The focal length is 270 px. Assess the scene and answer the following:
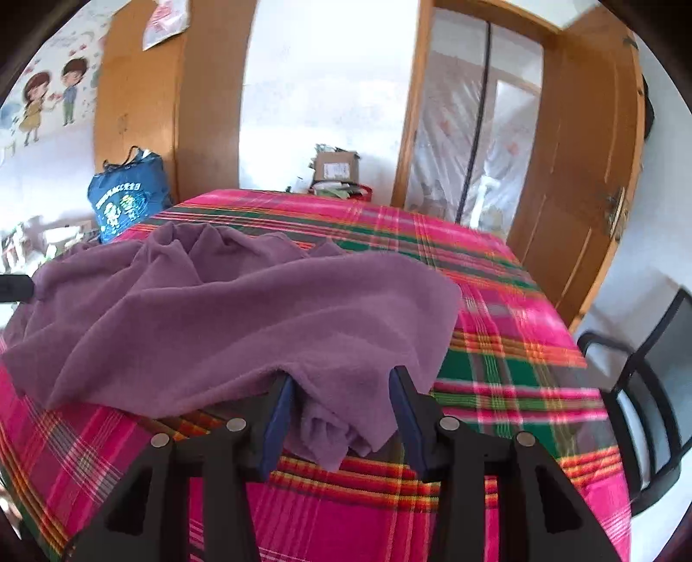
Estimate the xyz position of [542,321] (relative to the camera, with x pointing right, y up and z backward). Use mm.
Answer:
(259, -23, -273)

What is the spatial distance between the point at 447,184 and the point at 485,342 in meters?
1.550

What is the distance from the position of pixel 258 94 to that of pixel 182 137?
22.55 inches

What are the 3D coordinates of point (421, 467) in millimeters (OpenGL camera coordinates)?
(22, -45, -61)

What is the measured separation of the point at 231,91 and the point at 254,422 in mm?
1634

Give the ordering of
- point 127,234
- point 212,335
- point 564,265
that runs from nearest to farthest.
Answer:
point 212,335 < point 127,234 < point 564,265

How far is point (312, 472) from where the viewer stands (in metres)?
0.130

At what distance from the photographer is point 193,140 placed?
3.037 ft

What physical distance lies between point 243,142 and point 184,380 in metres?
1.624

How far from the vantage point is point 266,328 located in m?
0.151

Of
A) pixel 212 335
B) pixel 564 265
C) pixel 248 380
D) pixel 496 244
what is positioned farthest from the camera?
pixel 564 265

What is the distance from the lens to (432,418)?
7.7cm

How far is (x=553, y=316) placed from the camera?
0.945 ft

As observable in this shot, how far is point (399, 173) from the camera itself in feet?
4.142

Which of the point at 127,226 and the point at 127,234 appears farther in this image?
the point at 127,226

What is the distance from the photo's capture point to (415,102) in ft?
3.343

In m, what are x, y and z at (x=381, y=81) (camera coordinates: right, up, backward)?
(0.196, 1.128, -0.988)

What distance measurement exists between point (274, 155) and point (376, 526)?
63.46 inches

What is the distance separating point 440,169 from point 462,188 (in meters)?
0.193

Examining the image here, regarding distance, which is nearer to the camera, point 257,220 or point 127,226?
point 257,220

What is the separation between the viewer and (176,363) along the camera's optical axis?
138mm

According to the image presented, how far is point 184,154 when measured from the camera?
0.906 metres

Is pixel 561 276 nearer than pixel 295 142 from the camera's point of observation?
Yes
